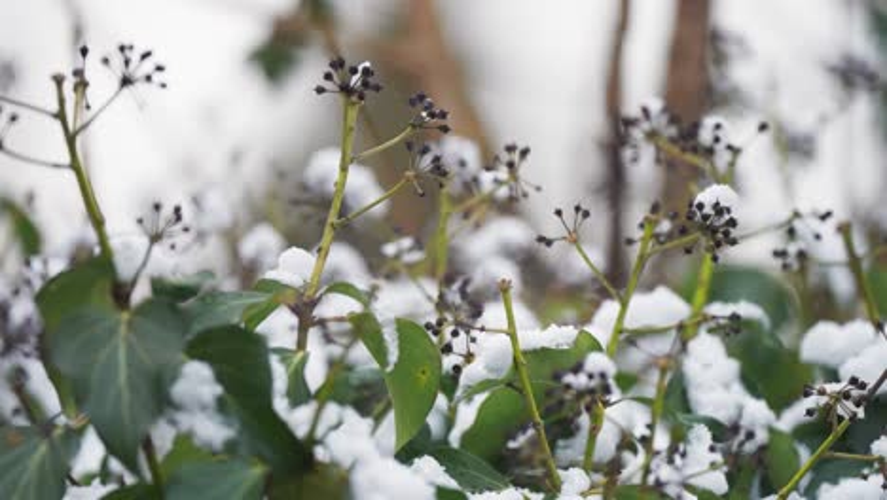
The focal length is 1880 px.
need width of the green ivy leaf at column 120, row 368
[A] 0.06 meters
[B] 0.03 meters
A
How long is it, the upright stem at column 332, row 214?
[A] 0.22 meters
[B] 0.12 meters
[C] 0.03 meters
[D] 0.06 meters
B
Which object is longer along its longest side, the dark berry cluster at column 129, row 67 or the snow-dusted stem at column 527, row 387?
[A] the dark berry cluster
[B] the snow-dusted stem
B
